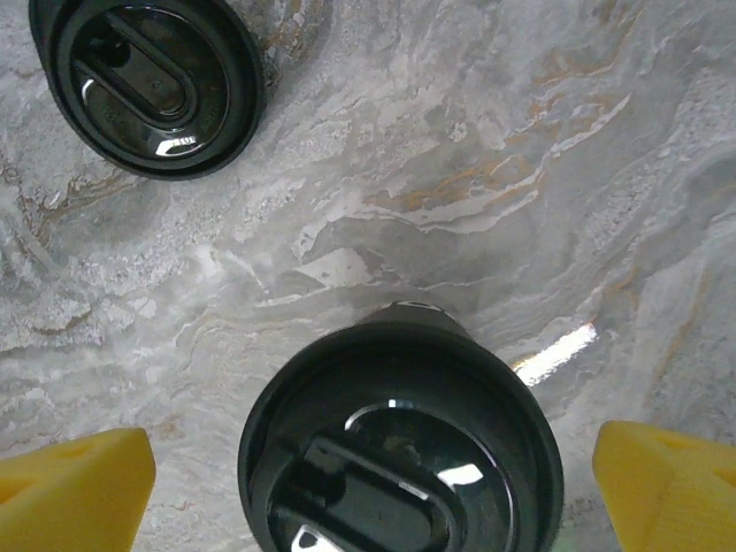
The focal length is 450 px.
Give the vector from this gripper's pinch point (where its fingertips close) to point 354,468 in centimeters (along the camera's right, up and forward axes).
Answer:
(-0.5, -1.1, 1.4)

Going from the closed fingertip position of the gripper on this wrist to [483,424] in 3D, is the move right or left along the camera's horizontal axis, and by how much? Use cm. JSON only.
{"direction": "right", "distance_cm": 2.5}

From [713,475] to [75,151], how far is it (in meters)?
0.287

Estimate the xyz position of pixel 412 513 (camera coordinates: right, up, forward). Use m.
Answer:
(0.010, -0.057, 0.107)

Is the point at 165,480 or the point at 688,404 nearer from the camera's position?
the point at 688,404

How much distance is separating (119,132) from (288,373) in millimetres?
143

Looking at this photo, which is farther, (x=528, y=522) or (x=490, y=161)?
(x=490, y=161)

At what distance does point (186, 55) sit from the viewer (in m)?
0.183

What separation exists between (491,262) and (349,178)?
0.081 m

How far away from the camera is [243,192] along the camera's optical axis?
0.751ft

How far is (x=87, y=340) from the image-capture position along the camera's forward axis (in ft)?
0.830

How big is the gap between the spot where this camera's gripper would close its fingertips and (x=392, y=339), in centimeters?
3.1

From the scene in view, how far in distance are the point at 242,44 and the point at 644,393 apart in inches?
9.74

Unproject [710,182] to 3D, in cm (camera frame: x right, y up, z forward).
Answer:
(15.3, 4.2, 20.0)

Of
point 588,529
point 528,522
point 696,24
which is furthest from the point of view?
point 588,529

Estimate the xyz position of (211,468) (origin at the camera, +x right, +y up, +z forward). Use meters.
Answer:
(-0.090, -0.110, 0.255)

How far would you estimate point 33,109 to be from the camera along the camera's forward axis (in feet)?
0.778

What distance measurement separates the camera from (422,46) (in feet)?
0.681

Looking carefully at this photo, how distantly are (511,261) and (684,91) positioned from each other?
0.344 ft

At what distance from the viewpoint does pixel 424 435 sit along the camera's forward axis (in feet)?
0.346

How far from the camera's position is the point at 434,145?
21.3cm

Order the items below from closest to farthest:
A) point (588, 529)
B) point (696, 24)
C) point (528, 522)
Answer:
point (528, 522) → point (696, 24) → point (588, 529)

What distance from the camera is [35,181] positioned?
243 millimetres

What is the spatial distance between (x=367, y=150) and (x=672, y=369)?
0.181 metres

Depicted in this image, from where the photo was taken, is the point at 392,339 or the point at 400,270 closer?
the point at 392,339

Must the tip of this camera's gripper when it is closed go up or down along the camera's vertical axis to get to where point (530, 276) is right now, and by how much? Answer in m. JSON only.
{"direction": "up", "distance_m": 0.035}

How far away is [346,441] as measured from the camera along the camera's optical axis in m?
0.106
